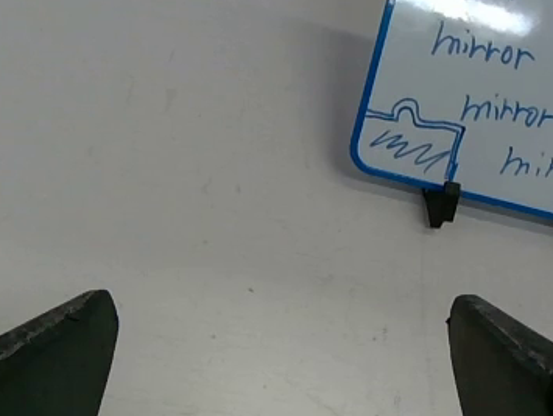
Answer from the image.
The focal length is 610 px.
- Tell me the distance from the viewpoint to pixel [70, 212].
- 16.5 inches
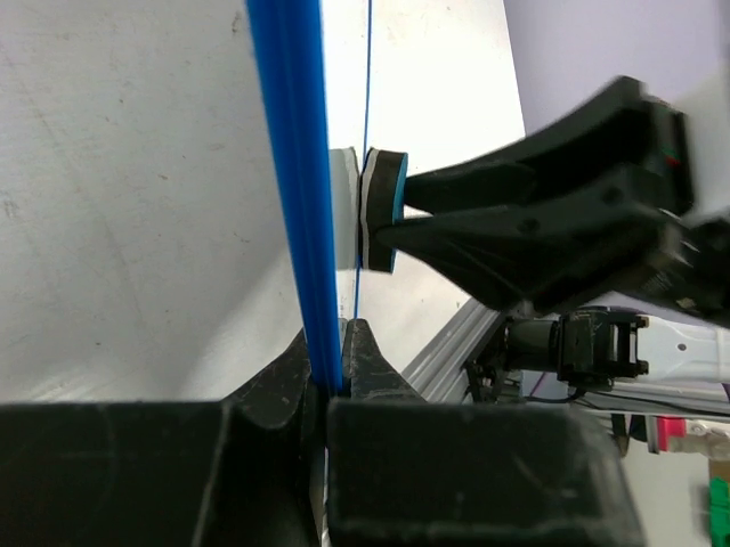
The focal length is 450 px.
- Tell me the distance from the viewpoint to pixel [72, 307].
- 7.3 inches
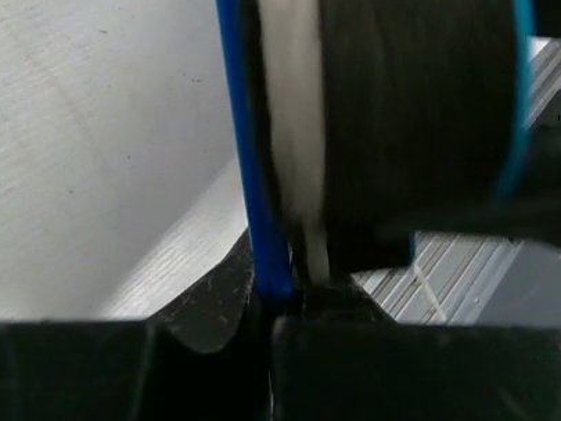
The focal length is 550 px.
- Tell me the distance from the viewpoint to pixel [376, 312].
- 3.3 inches
